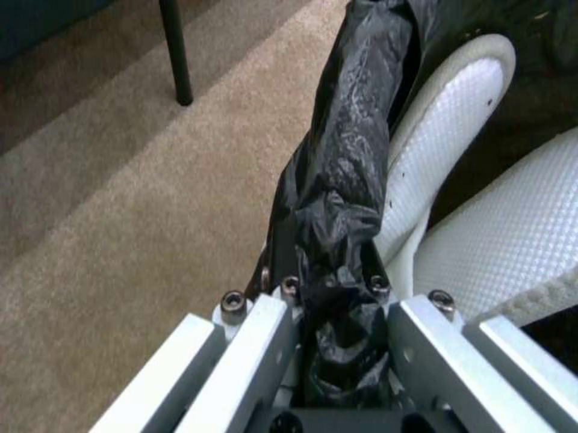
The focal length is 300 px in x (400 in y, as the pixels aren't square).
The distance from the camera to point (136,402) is 64mm.
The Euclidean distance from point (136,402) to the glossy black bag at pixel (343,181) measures 85mm.
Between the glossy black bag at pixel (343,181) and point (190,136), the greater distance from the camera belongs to point (190,136).
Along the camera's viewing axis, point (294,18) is 630mm out.
